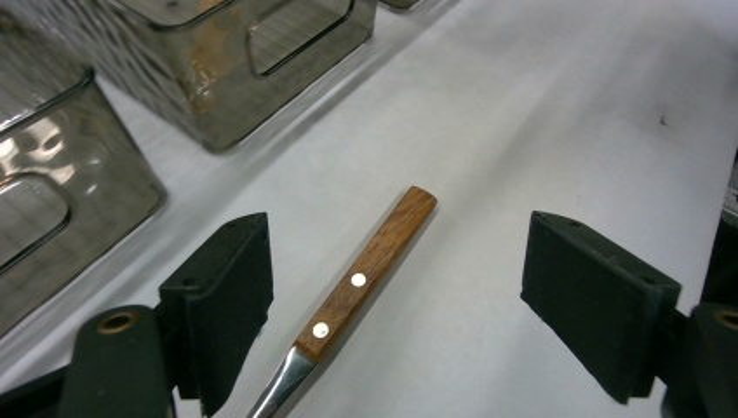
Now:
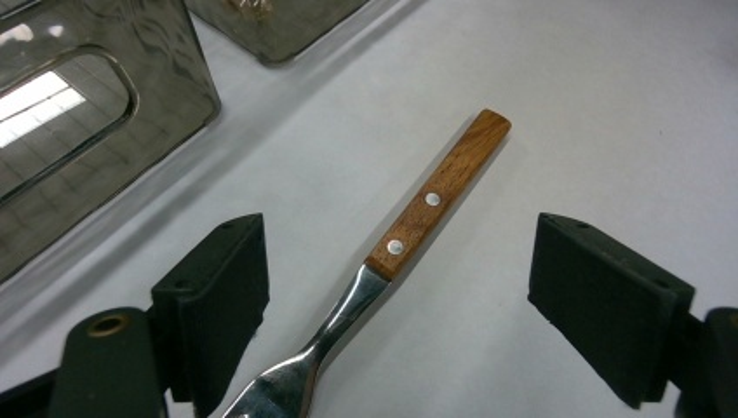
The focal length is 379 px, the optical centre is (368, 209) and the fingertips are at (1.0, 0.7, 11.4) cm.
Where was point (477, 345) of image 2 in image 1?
out of view
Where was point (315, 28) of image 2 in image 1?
[258, 115]
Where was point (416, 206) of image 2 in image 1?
[343, 288]
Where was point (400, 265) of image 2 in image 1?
[326, 347]
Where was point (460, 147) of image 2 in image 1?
[387, 225]
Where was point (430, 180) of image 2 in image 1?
[358, 260]
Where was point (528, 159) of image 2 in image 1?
[456, 231]
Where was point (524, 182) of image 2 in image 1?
[451, 253]
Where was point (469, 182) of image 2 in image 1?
[395, 259]
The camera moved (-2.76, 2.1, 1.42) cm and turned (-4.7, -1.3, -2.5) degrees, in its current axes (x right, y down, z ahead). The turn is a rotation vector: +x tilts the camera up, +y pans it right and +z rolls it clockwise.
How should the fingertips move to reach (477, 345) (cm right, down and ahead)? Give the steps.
Match in image 1: out of view, so can't triangulate
Estimated depth ≈ 14.0 cm
Right of the camera = (x − centre x) × depth / focal length = (477 − 368) × 14.0 / 379 = 4.0 cm
Down from the camera = (y − centre y) × depth / focal length = (345 − 209) × 14.0 / 379 = 5.0 cm
Offset = (right, down, depth) − fingertips = (4.0, 5.0, 14.0) − (1.0, 0.7, 11.4) = (3.0, 4.3, 2.6) cm
Would the fingertips close on that exact spot? no
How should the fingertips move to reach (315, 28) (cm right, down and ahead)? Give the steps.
Match in image 1: (258, 115)
Lens distortion: small
Corrected for the turn = (258, 115) rotated by (4.7, 1.3, 2.5) degrees = (270, 77)
Shift in y = 77 − 28 = 49 px
Pixels from centre = 77 − 209 = -132 px
Depth = (focal length × move down − pixels from centre × move ahead) / shift = (379 × 2.1 − (-132) × 1.42) / 49 = (795.9 − (-187.44)) / 49 = 983.34 / 49 = 20.1 cm
Right of the camera = (x − centre x) × depth / focal length = (315 − 368) × 20.1 / 379 = -2.8 cm
Down from the camera = (y − centre y) × depth / focal length = (28 − 209) × 20.1 / 379 = -9.6 cm
Offset = (right, down, depth) − fingertips = (-2.8, -9.6, 20.1) − (1.0, 0.7, 11.4) = (-3.8, -10.3, 8.7) cm
Would the fingertips close on that exact spot? no
